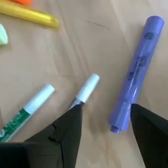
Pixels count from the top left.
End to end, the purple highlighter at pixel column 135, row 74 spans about 12 cm.
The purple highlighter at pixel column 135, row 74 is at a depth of 14 cm.
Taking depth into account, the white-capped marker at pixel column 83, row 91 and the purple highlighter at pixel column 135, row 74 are 5 cm apart.
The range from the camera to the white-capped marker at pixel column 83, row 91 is 14 cm.
